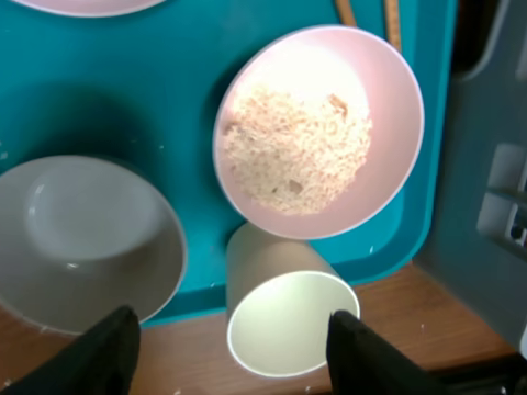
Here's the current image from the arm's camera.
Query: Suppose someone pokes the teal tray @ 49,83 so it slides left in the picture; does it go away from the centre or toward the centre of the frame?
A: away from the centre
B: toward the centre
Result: A
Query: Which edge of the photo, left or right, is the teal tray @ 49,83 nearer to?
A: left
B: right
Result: A
